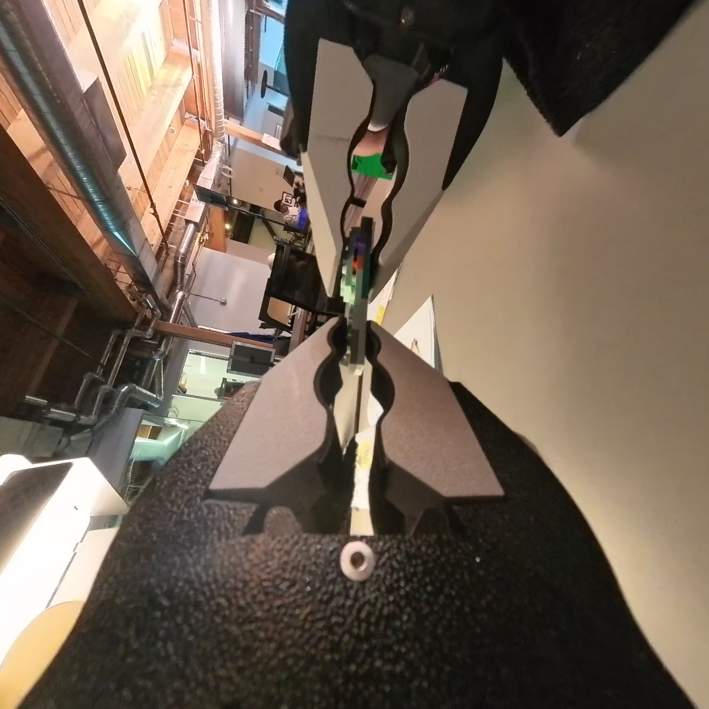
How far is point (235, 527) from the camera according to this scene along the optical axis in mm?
58

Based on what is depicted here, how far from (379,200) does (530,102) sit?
0.451 metres

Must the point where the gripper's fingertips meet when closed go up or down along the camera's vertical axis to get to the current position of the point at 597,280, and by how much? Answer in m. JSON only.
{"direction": "up", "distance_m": 0.030}

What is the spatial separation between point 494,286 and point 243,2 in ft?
23.722

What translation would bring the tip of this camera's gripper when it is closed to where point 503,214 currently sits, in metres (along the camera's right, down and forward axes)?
(0.138, -0.114, 0.122)

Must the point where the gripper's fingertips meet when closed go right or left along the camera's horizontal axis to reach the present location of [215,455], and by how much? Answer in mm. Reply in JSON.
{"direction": "left", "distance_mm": 34}

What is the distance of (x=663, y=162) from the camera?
16.1cm

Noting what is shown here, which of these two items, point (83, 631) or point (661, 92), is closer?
point (83, 631)

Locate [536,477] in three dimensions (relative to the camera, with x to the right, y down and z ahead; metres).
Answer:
(0.041, 0.028, 0.067)

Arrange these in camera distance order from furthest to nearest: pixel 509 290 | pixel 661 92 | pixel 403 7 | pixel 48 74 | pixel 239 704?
pixel 48 74 → pixel 509 290 → pixel 661 92 → pixel 403 7 → pixel 239 704

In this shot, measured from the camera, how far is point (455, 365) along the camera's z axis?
0.972ft

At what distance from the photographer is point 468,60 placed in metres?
0.127

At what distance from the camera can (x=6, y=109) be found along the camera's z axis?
8.519 ft

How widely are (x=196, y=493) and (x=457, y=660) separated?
2.13 inches

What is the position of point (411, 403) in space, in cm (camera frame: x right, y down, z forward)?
(1.7, 1.4, 8.7)

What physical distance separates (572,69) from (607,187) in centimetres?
6.9

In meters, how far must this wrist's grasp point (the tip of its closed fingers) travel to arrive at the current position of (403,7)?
0.128

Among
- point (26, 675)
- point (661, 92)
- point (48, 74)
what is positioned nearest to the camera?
point (661, 92)

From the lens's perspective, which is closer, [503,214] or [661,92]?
[661,92]

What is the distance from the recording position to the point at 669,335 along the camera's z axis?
0.144 meters

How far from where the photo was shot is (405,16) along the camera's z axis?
0.118 m

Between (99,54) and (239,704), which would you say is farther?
(99,54)

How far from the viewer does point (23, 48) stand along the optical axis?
5.897 ft

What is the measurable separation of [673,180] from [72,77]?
3488 millimetres

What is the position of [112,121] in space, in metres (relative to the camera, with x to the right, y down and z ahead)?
(-2.152, -2.066, 2.640)

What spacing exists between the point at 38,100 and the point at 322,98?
3.296 m

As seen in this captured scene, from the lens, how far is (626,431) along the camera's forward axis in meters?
0.152
